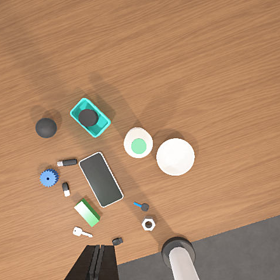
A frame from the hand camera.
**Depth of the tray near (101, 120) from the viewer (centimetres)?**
It's roughly 58.5 cm from the lens.

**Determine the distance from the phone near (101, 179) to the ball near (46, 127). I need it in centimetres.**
Looks like 19.6 cm.

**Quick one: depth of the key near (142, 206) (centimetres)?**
61.0 cm.

